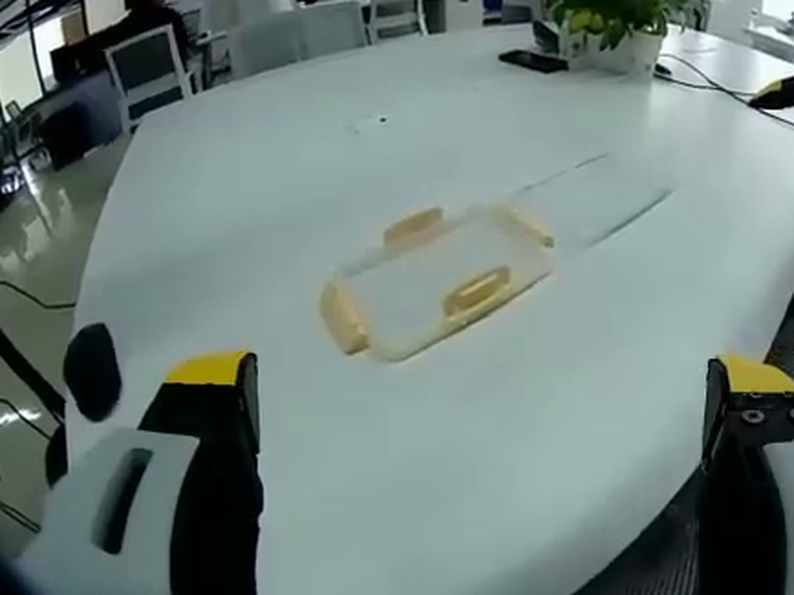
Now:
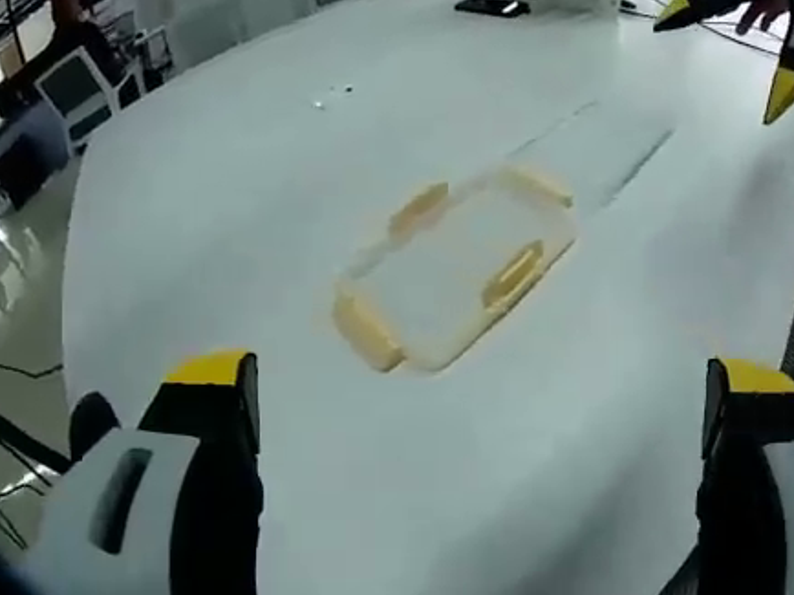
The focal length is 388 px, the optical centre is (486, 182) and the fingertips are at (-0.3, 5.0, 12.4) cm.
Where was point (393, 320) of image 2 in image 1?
[369, 315]
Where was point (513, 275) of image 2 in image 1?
[475, 292]
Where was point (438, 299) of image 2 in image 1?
[411, 303]
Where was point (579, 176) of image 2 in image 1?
[567, 222]
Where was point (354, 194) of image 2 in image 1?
[364, 208]
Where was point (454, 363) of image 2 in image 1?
[412, 358]
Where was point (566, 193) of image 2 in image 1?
[548, 234]
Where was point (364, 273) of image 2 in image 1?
[357, 273]
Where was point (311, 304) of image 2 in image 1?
[303, 292]
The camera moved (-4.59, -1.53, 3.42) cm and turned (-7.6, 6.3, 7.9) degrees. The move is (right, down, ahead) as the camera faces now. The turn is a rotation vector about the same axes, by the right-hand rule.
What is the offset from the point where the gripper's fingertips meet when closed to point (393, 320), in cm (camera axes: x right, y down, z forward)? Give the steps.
Same point in image 1: (369, 315)
Lens distortion: small
Without the rotation = (369, 315) rotated by (7.6, -6.3, -7.9) degrees = (343, 281)
Shift in x = 343 − 393 = -50 px
Pixels from centre = 343 − 486 = -143 px
Depth = (focal length × move right − pixels from centre × move ahead) / shift = (388 × (-4.59) − (-143) × 3.42) / (-50) = (-1780.92 − (-489.06)) / (-50) = -1291.86 / (-50) = 25.8 cm
Right of the camera ≈ -6.6 cm
Down from the camera ≈ 9.8 cm
Offset = (right, down, depth) − fingertips = (-6.6, 9.8, 25.8) − (-0.3, 5.0, 12.4) = (-6.3, 4.8, 13.4) cm
Between the fingers? no
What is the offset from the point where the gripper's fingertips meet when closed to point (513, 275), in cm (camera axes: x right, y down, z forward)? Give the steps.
Same point in image 1: (475, 292)
Lens distortion: small
Without the rotation = (475, 292) rotated by (7.6, -6.3, -7.9) degrees = (444, 242)
Shift in x = 444 − 513 = -69 px
Pixels from centre = 444 − 486 = -42 px
Depth = (focal length × move right − pixels from centre × move ahead) / shift = (388 × (-4.59) − (-42) × 3.42) / (-69) = (-1780.92 − (-143.64)) / (-69) = -1637.28 / (-69) = 23.7 cm
Right of the camera = (x − centre x) × depth / focal length = (513 − 486) × 23.7 / 388 = 1.6 cm
Down from the camera = (y − centre y) × depth / focal length = (275 − 182) × 23.7 / 388 = 5.7 cm
Offset = (right, down, depth) − fingertips = (1.6, 5.7, 23.7) − (-0.3, 5.0, 12.4) = (1.9, 0.7, 11.3) cm
Between the fingers? no
